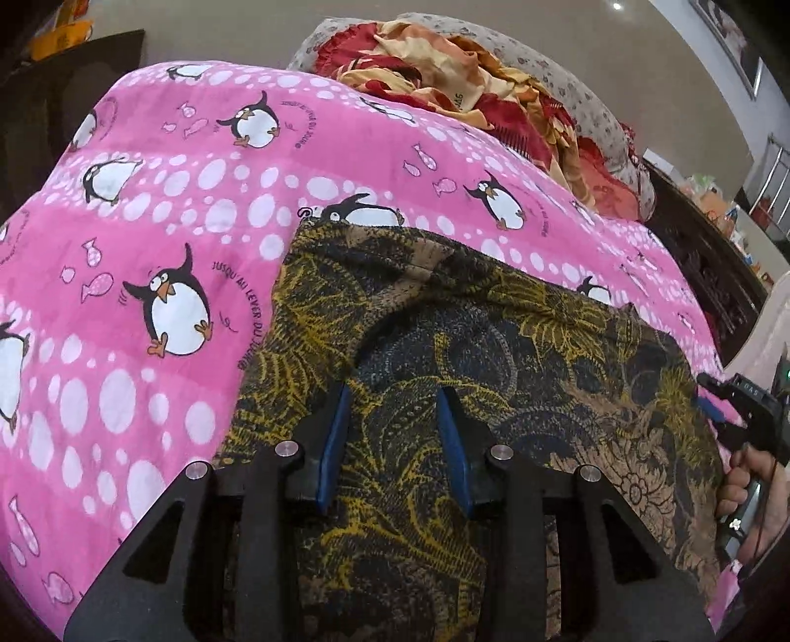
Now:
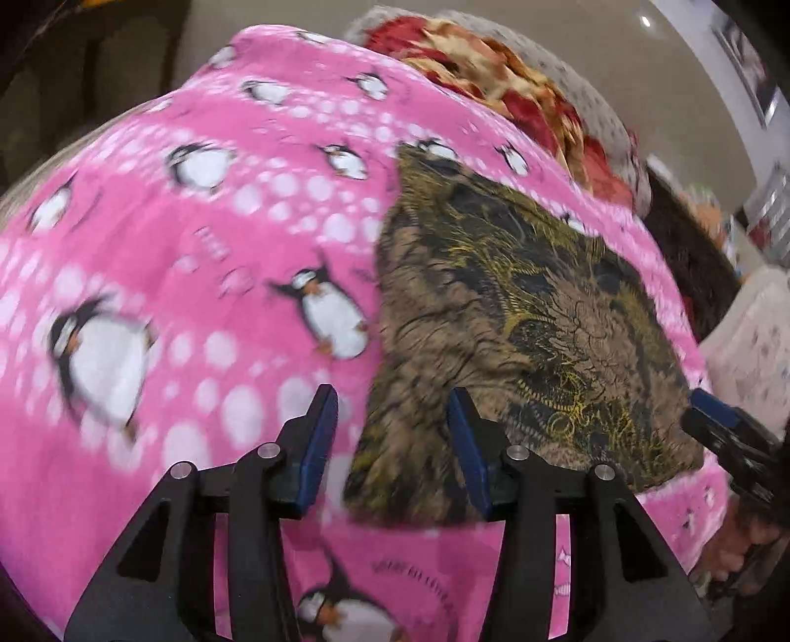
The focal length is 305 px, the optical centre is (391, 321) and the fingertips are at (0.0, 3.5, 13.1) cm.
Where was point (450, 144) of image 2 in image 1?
[387, 200]
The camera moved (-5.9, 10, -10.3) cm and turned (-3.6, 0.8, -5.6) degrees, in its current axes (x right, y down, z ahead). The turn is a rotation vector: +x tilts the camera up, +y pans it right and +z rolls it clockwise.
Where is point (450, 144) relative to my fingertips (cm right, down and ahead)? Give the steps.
Same point in image 1: (387, 200)
Lens distortion: too large to triangulate
Depth ≈ 27.2 cm
Right of the camera ≈ 6.1 cm
Down from the camera ≈ -18.3 cm
Offset = (right, down, depth) − fingertips = (6.1, -18.3, 27.2) − (0.0, 3.5, 13.1) = (6.1, -21.8, 14.1) cm
Between the fingers? no
